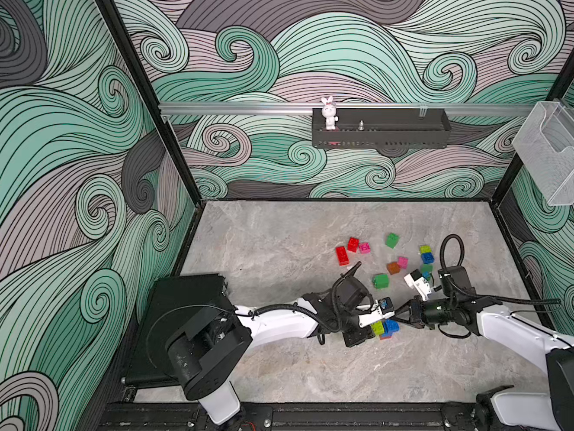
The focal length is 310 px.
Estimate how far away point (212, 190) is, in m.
1.251
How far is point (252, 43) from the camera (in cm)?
84.5
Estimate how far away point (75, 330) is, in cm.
69.1
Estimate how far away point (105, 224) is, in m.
0.782
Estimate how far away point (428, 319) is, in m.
0.762
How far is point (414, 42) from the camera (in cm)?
84.0
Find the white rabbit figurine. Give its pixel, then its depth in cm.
(328, 108), 90.6 cm
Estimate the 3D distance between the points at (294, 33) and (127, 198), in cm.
63.4
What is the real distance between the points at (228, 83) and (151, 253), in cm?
57.0
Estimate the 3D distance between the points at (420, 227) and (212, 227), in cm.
76.1
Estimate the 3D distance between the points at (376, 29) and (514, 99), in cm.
48.7
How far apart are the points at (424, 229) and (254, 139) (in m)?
0.682
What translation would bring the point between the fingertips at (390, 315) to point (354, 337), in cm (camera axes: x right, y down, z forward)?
-9.9, 3.0, -7.5
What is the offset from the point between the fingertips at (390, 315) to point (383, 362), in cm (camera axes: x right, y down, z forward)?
-1.7, 12.7, 0.9
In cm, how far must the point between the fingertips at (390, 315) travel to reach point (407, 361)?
13.6
